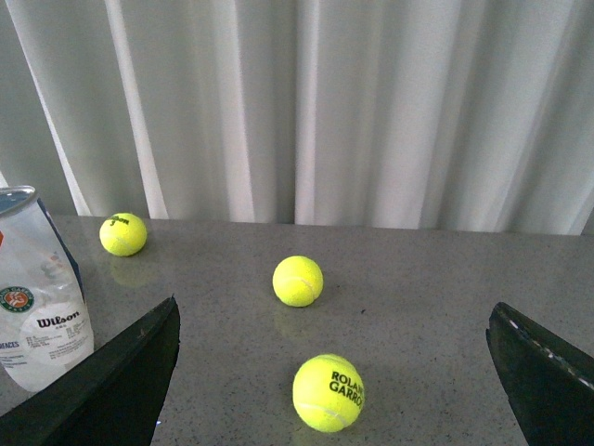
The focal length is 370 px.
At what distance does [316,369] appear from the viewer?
13.33 inches

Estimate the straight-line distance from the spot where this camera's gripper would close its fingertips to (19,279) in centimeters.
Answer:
31.8

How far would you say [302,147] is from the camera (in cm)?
63.4

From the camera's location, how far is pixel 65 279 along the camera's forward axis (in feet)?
1.09

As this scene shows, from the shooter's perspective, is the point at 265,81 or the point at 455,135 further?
the point at 455,135

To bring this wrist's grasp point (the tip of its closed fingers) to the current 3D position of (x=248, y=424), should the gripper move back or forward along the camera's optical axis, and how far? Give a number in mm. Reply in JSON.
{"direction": "forward", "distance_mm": 257}

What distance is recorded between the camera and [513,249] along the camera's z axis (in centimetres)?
65.0

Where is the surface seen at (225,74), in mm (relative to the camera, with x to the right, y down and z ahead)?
(-112, -239, 578)

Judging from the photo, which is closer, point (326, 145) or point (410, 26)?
point (410, 26)

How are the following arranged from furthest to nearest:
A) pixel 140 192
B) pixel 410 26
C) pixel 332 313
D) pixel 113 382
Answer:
1. pixel 140 192
2. pixel 410 26
3. pixel 332 313
4. pixel 113 382

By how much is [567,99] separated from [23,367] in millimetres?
820

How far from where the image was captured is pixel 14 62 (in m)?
0.60

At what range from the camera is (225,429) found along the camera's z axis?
1.153 ft

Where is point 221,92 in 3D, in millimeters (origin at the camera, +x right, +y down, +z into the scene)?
(-124, -221, 603)

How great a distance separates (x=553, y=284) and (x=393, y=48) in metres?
0.44

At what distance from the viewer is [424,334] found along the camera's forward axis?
1.539ft

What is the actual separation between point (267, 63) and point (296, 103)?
76 mm

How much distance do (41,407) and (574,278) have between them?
2.323ft

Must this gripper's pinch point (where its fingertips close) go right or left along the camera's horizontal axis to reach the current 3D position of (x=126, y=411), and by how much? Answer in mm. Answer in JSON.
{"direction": "left", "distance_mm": 43}

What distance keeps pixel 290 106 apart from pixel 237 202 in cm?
20.9

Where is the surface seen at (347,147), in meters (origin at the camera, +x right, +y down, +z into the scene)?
(0.088, -0.141, 0.649)

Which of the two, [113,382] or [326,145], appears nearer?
[113,382]

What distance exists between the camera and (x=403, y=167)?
647mm

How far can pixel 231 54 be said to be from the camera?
1.810 ft

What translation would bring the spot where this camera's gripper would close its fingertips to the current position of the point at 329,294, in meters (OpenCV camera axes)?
(0.038, 0.074, 0.434)

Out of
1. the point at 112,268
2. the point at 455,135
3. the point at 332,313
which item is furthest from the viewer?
the point at 455,135

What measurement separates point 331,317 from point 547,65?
484mm
